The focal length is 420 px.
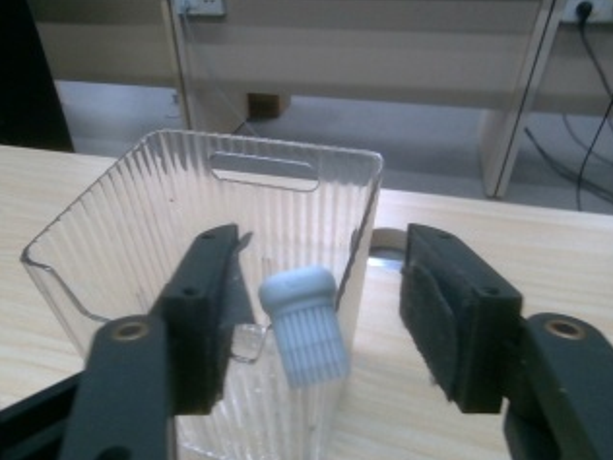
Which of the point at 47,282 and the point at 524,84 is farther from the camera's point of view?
the point at 524,84

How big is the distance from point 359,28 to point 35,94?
977 millimetres

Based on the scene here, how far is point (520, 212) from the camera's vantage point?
0.34 metres

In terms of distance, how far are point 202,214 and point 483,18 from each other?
1.29 m

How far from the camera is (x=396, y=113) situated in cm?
215.9

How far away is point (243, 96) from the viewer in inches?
74.82

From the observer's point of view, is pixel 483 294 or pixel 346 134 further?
pixel 346 134

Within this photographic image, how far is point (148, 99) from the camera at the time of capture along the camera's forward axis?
2.37m

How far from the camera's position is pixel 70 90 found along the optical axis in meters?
2.53

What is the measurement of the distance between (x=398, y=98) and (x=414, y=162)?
408 mm

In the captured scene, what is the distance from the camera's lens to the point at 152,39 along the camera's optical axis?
1.44 meters

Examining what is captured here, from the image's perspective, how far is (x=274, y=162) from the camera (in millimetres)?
188

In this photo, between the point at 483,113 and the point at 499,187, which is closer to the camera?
the point at 499,187

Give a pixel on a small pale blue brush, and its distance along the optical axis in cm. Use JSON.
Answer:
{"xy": [305, 325], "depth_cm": 5.8}

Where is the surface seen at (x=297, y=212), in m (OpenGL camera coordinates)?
(-0.004, 0.008, -0.199)

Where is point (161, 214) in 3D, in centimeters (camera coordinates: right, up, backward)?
(-7.2, 0.8, -20.6)

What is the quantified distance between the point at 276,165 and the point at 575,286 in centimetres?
21.6

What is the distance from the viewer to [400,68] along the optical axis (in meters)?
1.35
